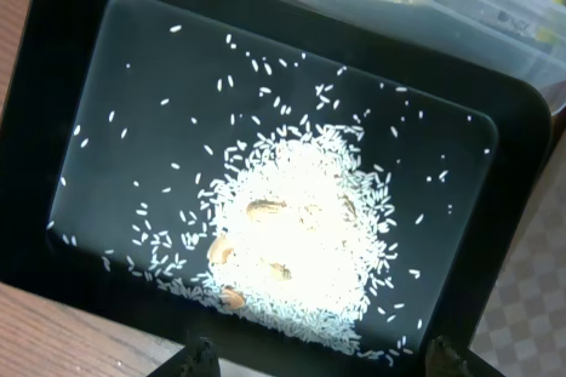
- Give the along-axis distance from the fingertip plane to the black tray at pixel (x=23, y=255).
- Something like 5.0 inches.
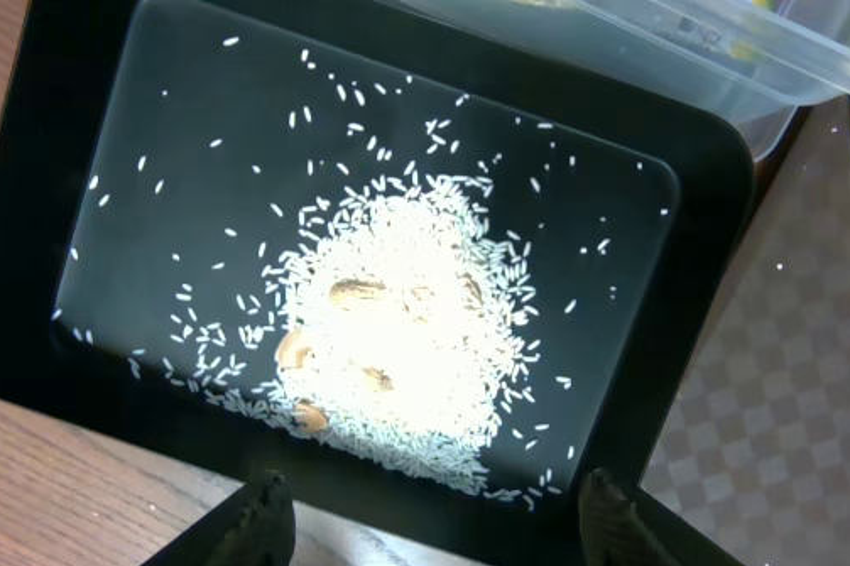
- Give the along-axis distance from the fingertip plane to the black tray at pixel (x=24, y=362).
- Something like 4.9 inches.
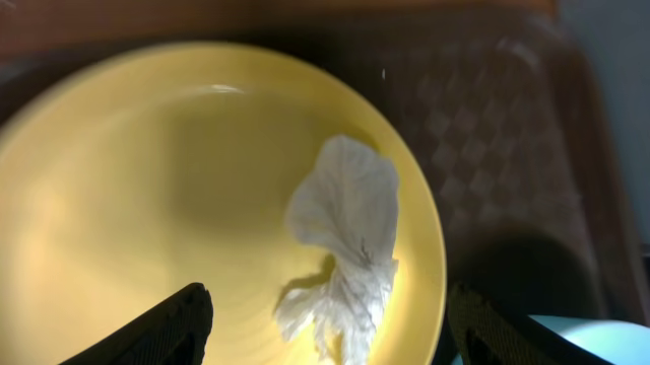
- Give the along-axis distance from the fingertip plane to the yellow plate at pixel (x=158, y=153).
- Something like 2.5 inches.
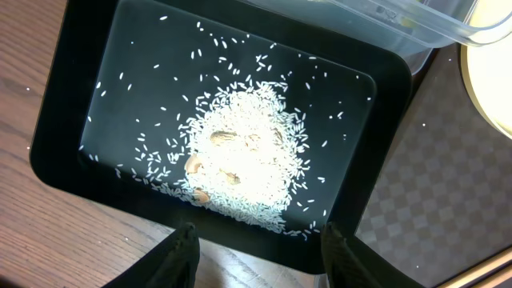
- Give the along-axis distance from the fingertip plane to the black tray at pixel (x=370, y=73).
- Something like 6.3 inches.
